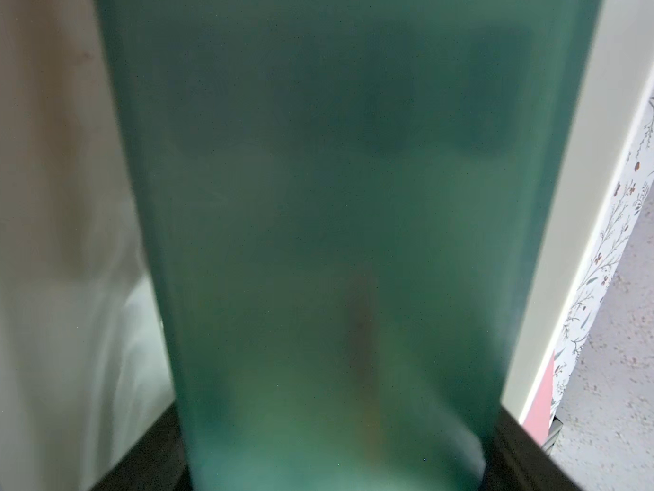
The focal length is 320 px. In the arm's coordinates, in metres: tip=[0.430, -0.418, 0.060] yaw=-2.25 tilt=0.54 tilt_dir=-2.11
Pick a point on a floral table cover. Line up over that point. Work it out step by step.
Floral table cover: at (648, 149)
Where the gripper would land: (290, 308)
Gap right in the picture ≈ 0.330 m
Gap up in the picture ≈ 0.021 m
Picture right, in the arm's axes = (cos(yaw), sin(yaw)) = (cos(-2.25), sin(-2.25)) = (-0.628, -0.778)
Picture up, in the arm's axes = (-sin(yaw), cos(yaw)) = (0.778, -0.628)
Move = gap right × picture right + gap up × picture up = 0.330 × (-0.628, -0.778) + 0.021 × (0.778, -0.628) = (-0.191, -0.270) m
New position = tip + move = (0.430, -0.418) + (-0.191, -0.270) = (0.239, -0.688) m
Distance to move = √((-0.191)² + (-0.270)²) = 0.331 m
Lined up to begin with (within 0.02 m)? 0.331 ≥ 0.02, so no
